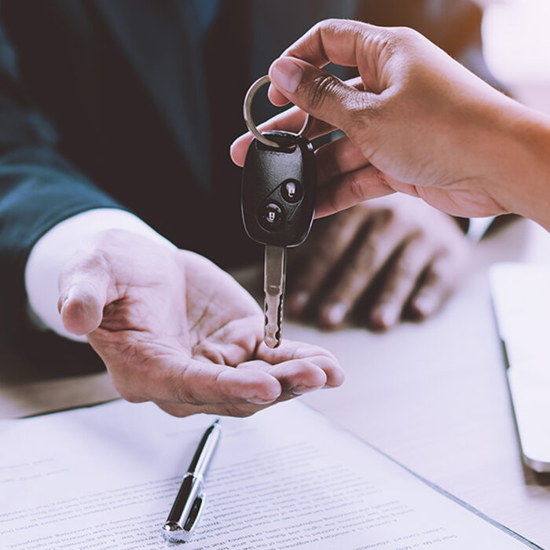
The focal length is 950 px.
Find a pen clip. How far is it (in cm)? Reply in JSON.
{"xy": [185, 525], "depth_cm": 39.9}
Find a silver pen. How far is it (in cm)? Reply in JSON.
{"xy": [191, 491], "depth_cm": 41.6}
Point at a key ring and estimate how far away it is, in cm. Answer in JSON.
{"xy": [251, 122], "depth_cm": 43.6}
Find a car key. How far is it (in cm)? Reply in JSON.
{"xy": [276, 204], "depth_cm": 43.5}
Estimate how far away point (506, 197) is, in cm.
42.6
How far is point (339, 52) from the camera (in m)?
0.442
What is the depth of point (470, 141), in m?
0.406
